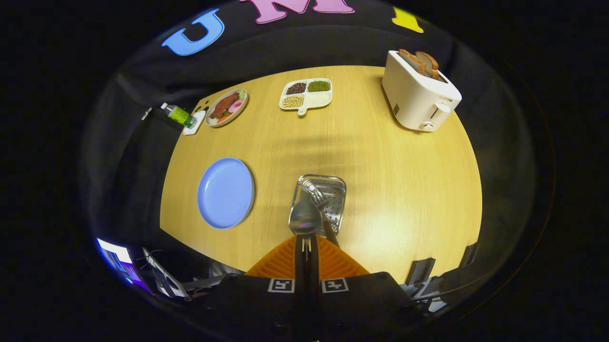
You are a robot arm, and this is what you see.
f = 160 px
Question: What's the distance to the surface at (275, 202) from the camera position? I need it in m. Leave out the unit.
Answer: 0.338

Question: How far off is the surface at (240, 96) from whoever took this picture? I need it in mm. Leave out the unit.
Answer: 508

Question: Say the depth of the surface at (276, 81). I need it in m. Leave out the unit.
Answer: 0.510

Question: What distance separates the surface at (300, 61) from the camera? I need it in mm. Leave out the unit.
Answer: 498

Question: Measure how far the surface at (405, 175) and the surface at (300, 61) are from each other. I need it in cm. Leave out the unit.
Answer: 66.1

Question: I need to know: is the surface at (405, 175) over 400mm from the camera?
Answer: no

